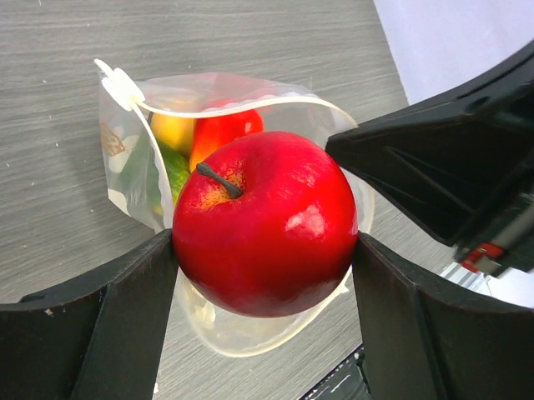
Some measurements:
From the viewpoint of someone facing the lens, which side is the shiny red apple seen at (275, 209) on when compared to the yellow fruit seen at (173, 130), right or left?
Left.
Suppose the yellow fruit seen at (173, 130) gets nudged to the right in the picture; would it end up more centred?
Yes.
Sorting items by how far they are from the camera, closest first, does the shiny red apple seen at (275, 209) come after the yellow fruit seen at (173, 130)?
No.
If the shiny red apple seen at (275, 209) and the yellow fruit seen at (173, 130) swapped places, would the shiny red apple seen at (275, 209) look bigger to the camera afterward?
No.
